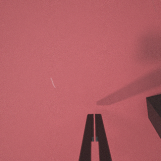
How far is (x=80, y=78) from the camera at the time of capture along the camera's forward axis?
0.310 ft

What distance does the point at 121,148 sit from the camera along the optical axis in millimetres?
129

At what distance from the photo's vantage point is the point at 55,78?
0.319ft

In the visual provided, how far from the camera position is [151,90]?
0.304 ft

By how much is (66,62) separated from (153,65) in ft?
0.222

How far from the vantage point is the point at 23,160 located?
0.154 m

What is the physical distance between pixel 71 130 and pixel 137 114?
0.069 metres

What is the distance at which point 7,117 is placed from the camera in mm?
122

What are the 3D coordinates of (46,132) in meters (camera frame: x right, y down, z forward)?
(-0.037, 0.056, 0.127)

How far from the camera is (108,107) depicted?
0.105m

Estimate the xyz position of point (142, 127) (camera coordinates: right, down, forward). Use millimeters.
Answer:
(65, 49, 112)

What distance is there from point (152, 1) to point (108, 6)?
0.088 feet

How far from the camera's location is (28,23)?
0.081 m

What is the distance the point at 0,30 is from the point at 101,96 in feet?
0.296

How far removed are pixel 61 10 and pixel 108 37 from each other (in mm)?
35

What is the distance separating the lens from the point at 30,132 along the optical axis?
0.423ft

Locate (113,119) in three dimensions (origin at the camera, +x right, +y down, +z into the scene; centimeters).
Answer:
(3.4, 4.0, 11.1)
